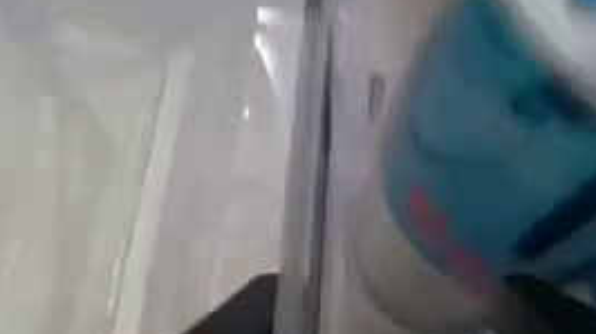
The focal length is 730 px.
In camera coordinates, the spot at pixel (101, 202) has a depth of 20 cm.
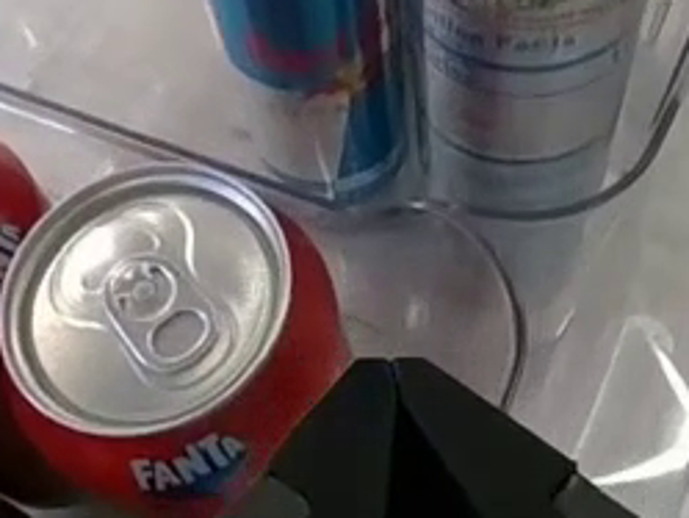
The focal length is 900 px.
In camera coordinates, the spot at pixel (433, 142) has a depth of 24 cm.
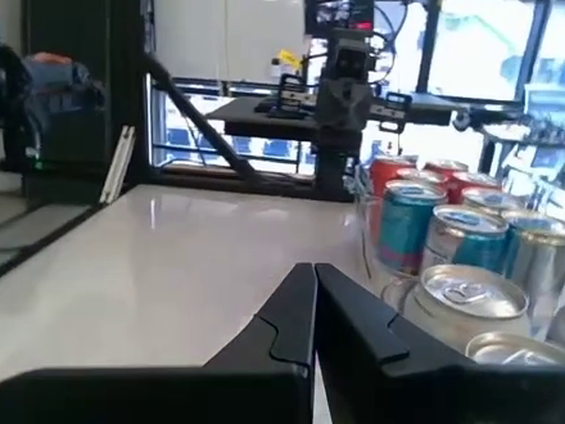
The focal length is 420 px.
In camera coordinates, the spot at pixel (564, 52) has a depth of 294 cm.
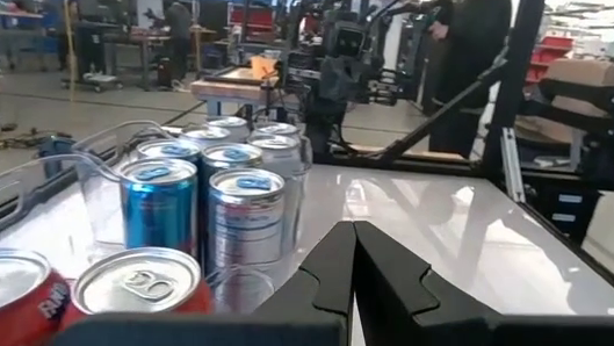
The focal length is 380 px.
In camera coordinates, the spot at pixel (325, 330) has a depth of 3 cm.
